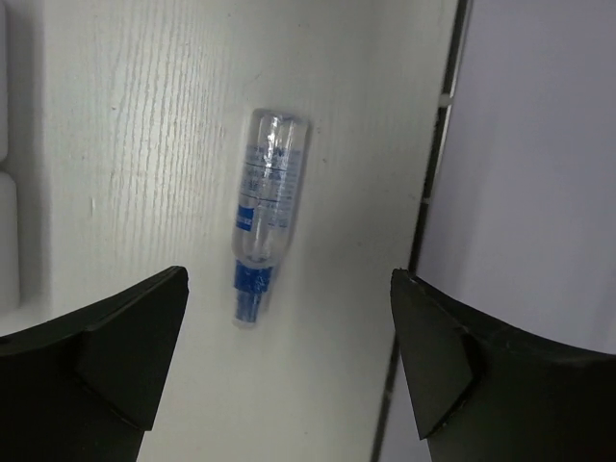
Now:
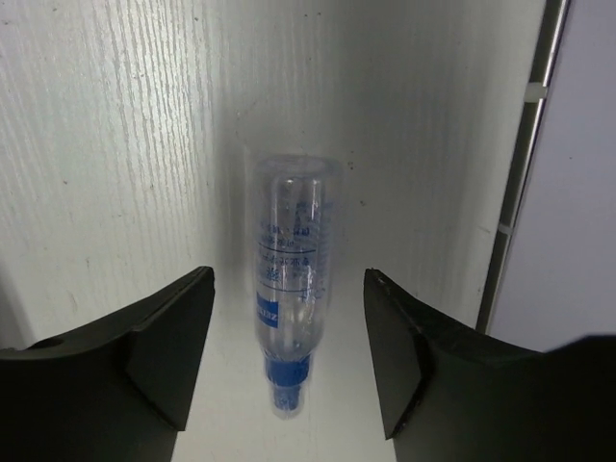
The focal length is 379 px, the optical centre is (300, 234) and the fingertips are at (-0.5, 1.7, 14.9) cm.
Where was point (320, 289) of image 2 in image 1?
[285, 216]
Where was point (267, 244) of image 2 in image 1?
[253, 162]
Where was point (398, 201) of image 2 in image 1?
[350, 163]
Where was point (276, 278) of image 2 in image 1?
[255, 188]
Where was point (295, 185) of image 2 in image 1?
[278, 121]
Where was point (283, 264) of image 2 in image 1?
[262, 177]
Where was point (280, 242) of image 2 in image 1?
[262, 159]
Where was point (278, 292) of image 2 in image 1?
[254, 200]
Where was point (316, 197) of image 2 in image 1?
[291, 135]
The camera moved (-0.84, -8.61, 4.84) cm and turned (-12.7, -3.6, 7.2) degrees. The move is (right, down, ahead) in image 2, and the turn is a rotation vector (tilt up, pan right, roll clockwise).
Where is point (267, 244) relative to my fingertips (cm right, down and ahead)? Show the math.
In image 1: (253, 162)
Lens distortion: small
Without the rotation = (253, 162) rotated by (12.7, 3.6, -7.2) degrees = (260, 76)
Disparity in y = 76 − 244 = -168 px
Pixels from centre = 76 − 234 = -158 px
Depth = (focal length × move down − pixels from centre × move ahead) ÷ disparity = (379 × (-8.61) − (-158) × 4.84) ÷ (-168) = (-3263.19 − (-764.72)) ÷ (-168) = -2498.47 ÷ (-168) = 14.9 cm
Right of the camera = (x − centre x) × depth ÷ focal length = (267 − 300) × 14.9 ÷ 379 = -1.3 cm
Down from the camera = (y − centre y) × depth ÷ focal length = (244 − 234) × 14.9 ÷ 379 = 0.4 cm
From the fingertips = (right, down, depth) − fingertips = (-1.3, 0.4, 14.9) − (-0.5, 1.7, 14.9) = (-0.8, -1.3, 0.0) cm
Is that point where the fingertips would close? maybe
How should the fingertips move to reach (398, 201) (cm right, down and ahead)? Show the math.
In image 1: (350, 163)
Lens distortion: small
Without the rotation = (350, 163) rotated by (12.7, 3.6, -7.2) degrees = (363, 62)
Disparity in y = 62 − 201 = -139 px
Pixels from centre = 62 − 234 = -172 px
Depth = (focal length × move down − pixels from centre × move ahead) ÷ disparity = (379 × (-8.61) − (-172) × 4.84) ÷ (-139) = (-3263.19 − (-832.48)) ÷ (-139) = -2430.71 ÷ (-139) = 17.5 cm
Right of the camera = (x − centre x) × depth ÷ focal length = (398 − 300) × 17.5 ÷ 379 = 4.5 cm
Down from the camera = (y − centre y) × depth ÷ focal length = (201 − 234) × 17.5 ÷ 379 = -1.5 cm
From the fingertips = (right, down, depth) − fingertips = (4.5, -1.5, 17.5) − (-0.5, 1.7, 14.9) = (5.0, -3.2, 2.6) cm
Is that point where the fingertips would close? no
